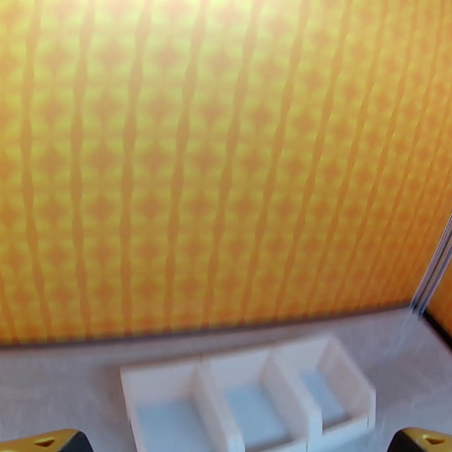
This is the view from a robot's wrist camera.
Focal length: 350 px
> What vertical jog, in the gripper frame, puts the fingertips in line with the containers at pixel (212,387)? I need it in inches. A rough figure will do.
down 10 in
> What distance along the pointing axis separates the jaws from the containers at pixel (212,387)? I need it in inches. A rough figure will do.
11 in
